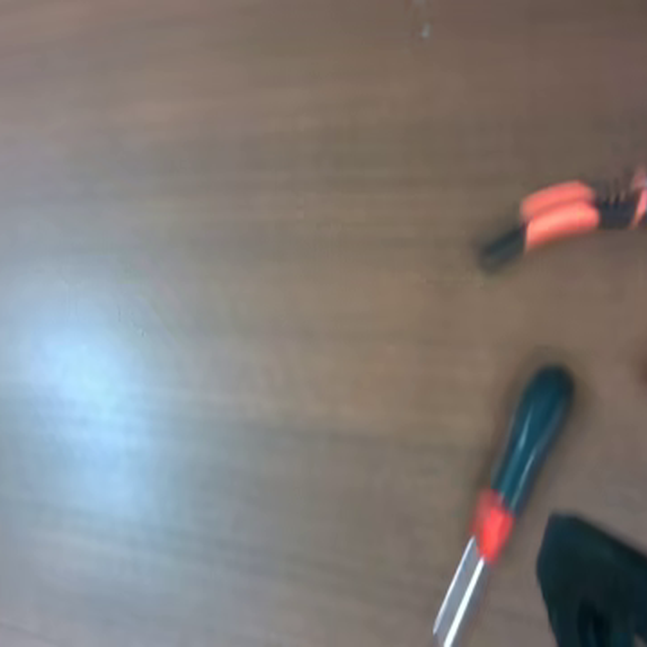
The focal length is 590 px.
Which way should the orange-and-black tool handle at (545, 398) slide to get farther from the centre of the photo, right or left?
right
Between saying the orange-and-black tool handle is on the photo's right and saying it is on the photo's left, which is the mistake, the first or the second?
the second
